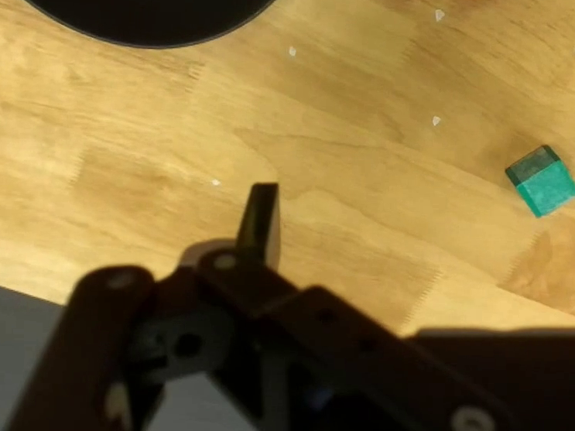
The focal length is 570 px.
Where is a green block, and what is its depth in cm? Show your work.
Pixel: (538, 174)
Opposite edges: (526, 156), (559, 205)
Size in pixels = √((559 - 526)² + (205 - 156)²) = 59 px
Physical size ≈ 3.9 cm
Depth = focal length · physical size / size in pixels = 570 · 3.9 / 59 = 37.7 cm
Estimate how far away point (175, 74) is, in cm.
35.9
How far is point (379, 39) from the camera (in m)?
0.354
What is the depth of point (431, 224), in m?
0.416
